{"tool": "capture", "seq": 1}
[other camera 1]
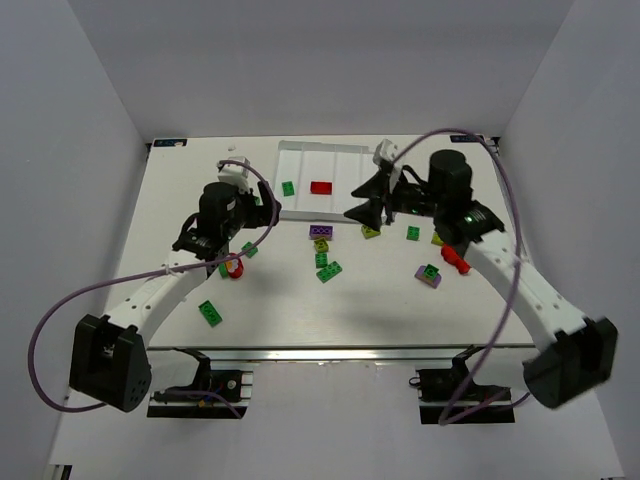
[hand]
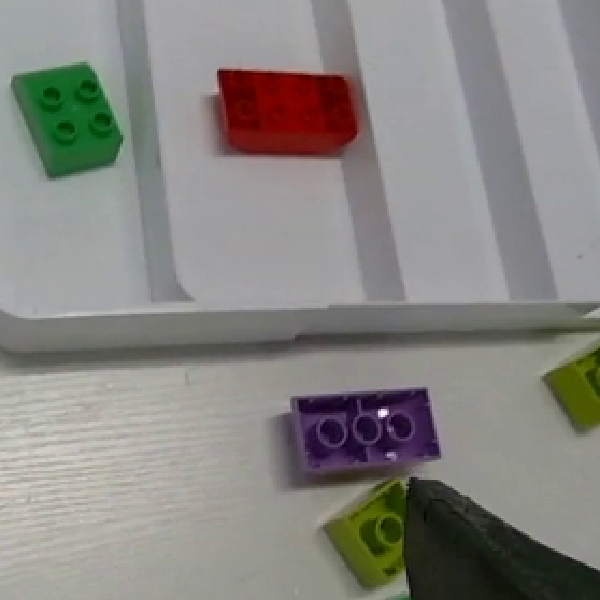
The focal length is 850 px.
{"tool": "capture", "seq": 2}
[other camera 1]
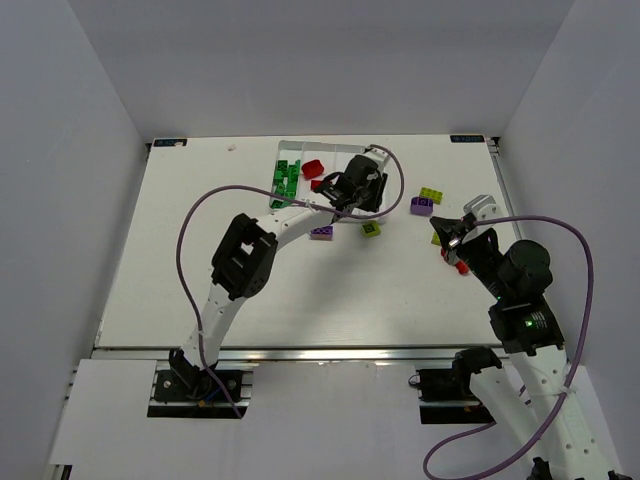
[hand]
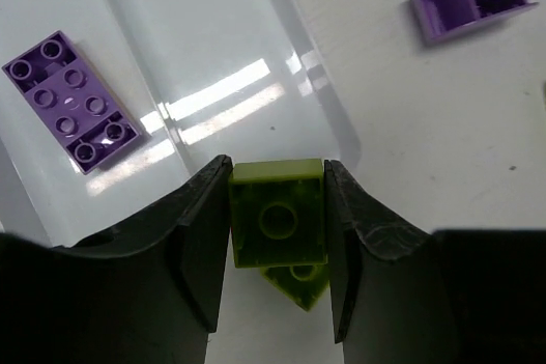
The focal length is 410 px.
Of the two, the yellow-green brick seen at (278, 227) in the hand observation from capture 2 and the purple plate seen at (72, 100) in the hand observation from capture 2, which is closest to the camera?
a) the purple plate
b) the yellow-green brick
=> b
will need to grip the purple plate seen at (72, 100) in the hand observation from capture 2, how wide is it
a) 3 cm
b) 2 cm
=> a
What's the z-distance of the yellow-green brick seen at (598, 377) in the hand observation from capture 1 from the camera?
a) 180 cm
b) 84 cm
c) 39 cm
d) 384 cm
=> c
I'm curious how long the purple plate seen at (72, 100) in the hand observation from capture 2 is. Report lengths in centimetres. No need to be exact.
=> 6 cm
